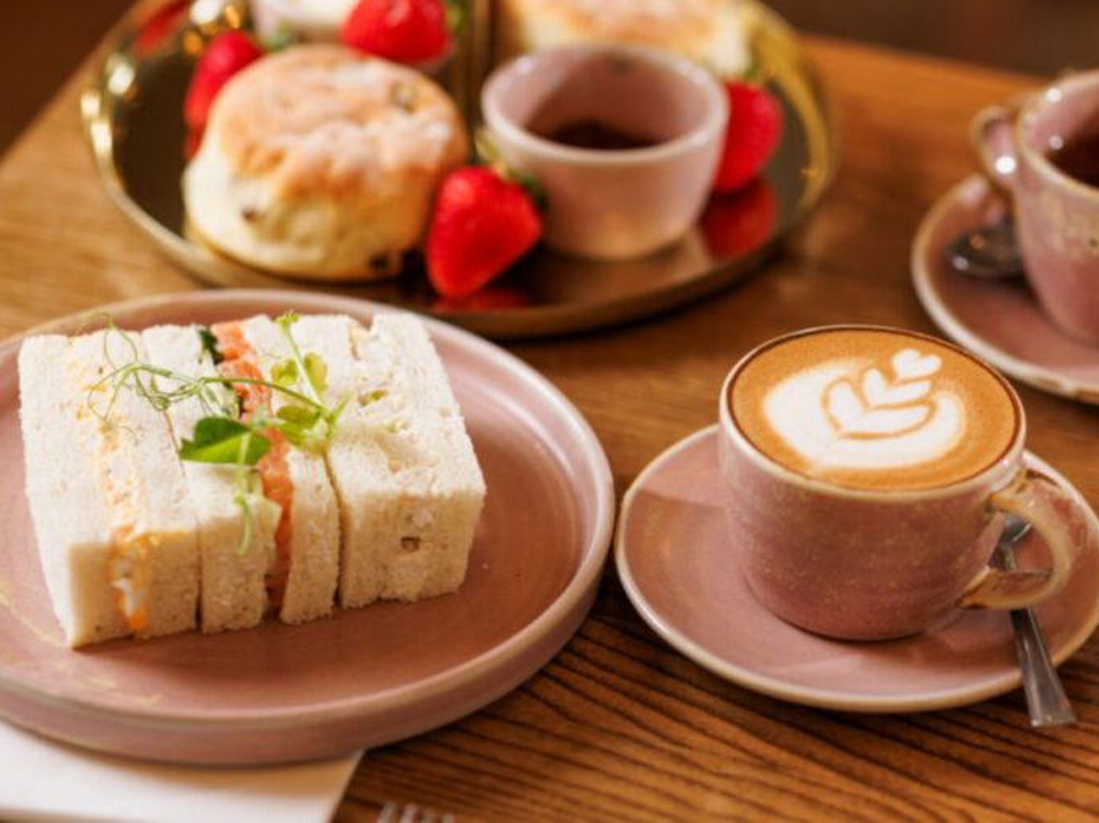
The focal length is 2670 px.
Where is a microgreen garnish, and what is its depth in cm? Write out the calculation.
Position in the image: (226, 405)
Edges: (99, 379), (333, 431)
Size in pixels = sqrt((333 - 99)**2 + (431 - 379)**2) = 240 px
Real size ~ 6.7 cm
Distance from the camera = focal length * real size / size in pixels = 2670 * 6.7 / 240 = 74.5 cm
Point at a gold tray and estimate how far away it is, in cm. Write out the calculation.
Position in the image: (524, 290)
Edges: (89, 135), (790, 232)
Size in pixels = sqrt((790 - 89)**2 + (232 - 135)**2) = 708 px
Real size ~ 25.2 cm
Distance from the camera = focal length * real size / size in pixels = 2670 * 25.2 / 708 = 95.0 cm
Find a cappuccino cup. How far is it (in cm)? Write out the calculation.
Position in the image: (882, 481)
Edges: (720, 404), (1067, 572)
Size in pixels = sqrt((1067 - 720)**2 + (572 - 404)**2) = 386 px
Real size ~ 10.4 cm
Distance from the camera = focal length * real size / size in pixels = 2670 * 10.4 / 386 = 71.9 cm
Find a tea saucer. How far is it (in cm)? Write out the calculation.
Position in the image: (801, 660)
Edges: (616, 558), (1064, 660)
Size in pixels = sqrt((1064 - 616)**2 + (660 - 558)**2) = 459 px
Real size ~ 12.7 cm
Distance from the camera = focal length * real size / size in pixels = 2670 * 12.7 / 459 = 73.9 cm
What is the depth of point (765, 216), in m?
0.951
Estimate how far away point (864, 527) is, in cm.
70.1
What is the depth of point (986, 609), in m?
0.746
